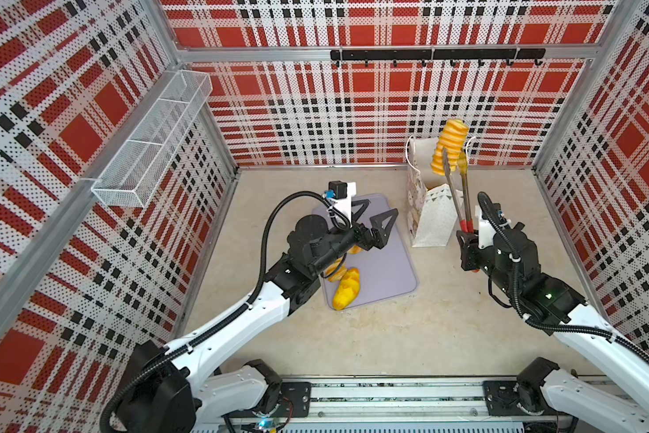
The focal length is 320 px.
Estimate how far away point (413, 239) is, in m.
0.990
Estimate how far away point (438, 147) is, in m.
0.816
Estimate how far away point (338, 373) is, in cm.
79.0
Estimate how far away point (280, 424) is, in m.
0.716
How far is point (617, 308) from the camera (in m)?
0.885
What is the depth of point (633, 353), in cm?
45.5
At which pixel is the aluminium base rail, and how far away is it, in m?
(347, 416), 0.741 m
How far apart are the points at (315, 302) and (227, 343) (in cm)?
45.6
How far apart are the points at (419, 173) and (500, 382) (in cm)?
54.0
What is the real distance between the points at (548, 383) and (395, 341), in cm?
35.3
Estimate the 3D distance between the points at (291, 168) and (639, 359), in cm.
113.9
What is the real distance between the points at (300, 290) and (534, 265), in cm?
40.3
